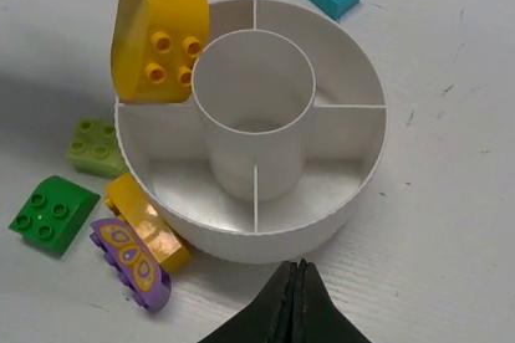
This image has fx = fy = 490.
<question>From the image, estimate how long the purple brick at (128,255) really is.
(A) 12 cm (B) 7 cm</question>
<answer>(B) 7 cm</answer>
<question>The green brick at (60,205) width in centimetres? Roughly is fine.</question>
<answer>4 cm</answer>
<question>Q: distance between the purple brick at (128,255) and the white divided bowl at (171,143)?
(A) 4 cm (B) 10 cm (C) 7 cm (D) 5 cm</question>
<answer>(C) 7 cm</answer>
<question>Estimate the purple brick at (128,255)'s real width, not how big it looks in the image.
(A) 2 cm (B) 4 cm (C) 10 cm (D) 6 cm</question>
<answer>(A) 2 cm</answer>
